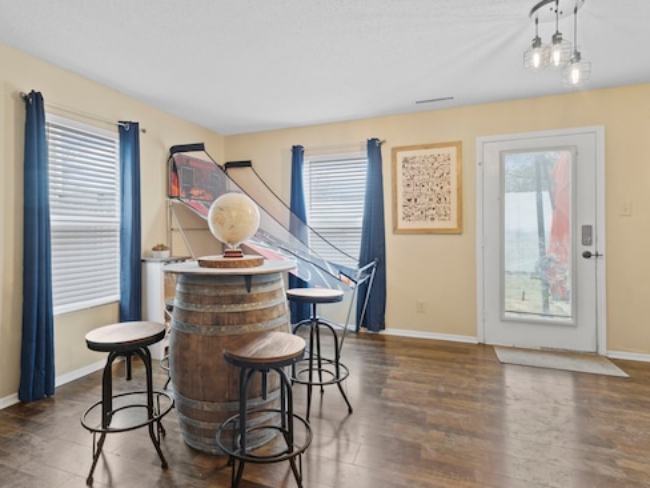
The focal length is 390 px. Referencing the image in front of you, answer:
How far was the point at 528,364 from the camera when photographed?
349cm

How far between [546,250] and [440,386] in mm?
1804

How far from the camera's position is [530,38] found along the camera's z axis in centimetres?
264

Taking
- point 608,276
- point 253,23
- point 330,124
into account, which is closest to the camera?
point 253,23

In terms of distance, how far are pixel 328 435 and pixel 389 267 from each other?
92.8 inches

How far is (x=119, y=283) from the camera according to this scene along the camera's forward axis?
332 cm

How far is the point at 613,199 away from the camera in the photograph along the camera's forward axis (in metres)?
3.71

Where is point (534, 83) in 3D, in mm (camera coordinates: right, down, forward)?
(1773, -1378, 3484)

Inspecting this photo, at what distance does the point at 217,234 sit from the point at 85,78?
2.02 m

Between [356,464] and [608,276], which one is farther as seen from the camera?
[608,276]

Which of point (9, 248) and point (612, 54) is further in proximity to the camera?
point (612, 54)

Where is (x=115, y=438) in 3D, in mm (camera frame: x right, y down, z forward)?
(-1193, 1096, 2150)

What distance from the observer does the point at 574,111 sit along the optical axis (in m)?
3.77

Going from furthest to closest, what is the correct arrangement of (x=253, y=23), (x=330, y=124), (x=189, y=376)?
(x=330, y=124) → (x=253, y=23) → (x=189, y=376)

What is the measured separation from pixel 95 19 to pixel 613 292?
455 cm

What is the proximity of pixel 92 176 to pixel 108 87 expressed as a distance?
2.57 ft

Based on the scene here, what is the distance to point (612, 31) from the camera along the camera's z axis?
2.61m

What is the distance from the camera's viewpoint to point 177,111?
3857 millimetres

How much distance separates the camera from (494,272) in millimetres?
4030

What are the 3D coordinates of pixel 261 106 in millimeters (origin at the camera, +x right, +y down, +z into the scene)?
(-637, -1368, 3795)

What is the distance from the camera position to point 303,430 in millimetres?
2312

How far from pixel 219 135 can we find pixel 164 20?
2.67 m

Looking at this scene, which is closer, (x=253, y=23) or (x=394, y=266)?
(x=253, y=23)
